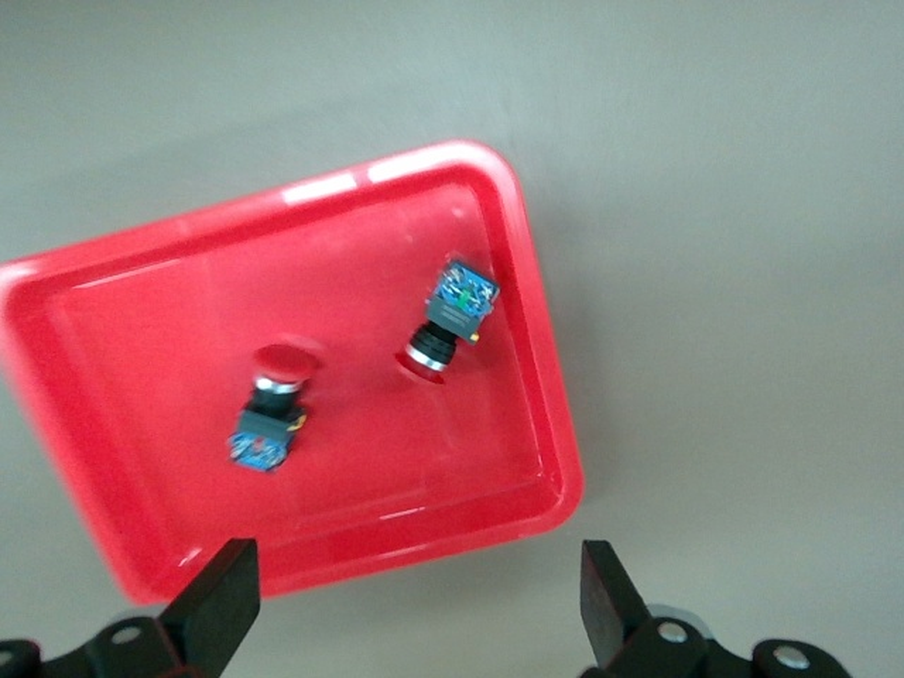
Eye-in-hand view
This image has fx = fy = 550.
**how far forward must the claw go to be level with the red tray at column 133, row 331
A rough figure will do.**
Roughly 8 inches.

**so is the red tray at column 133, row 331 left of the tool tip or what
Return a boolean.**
True

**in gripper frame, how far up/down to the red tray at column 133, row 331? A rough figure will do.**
2 inches up.

